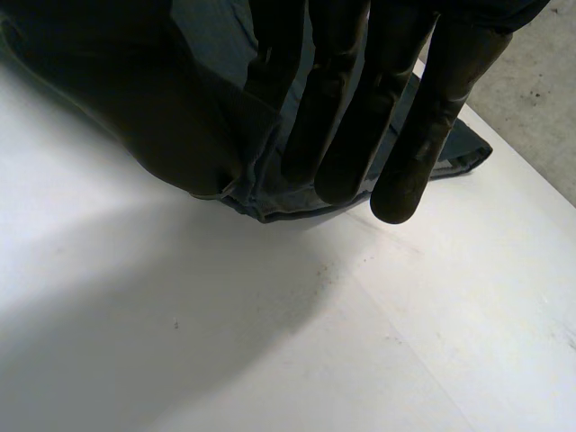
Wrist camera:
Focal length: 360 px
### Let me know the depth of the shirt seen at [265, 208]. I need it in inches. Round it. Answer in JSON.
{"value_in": 7}

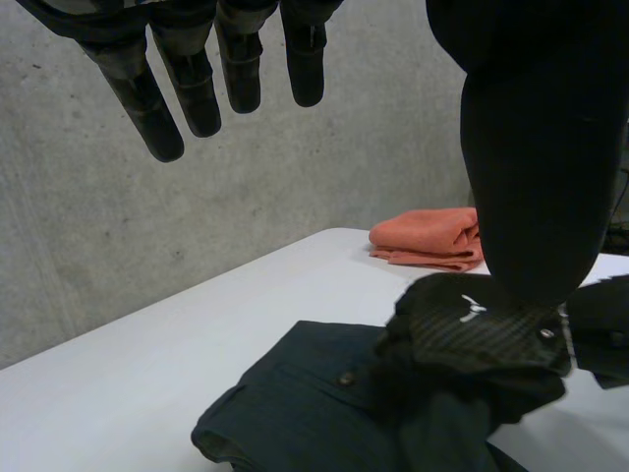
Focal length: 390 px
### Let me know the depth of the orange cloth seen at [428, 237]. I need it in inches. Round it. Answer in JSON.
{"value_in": 26}

